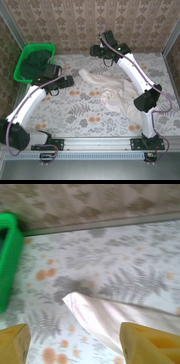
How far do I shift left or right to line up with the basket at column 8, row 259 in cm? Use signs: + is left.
+20.4

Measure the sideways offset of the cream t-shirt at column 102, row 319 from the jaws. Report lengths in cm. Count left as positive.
-6.7

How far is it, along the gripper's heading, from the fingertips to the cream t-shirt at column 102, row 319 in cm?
19.1

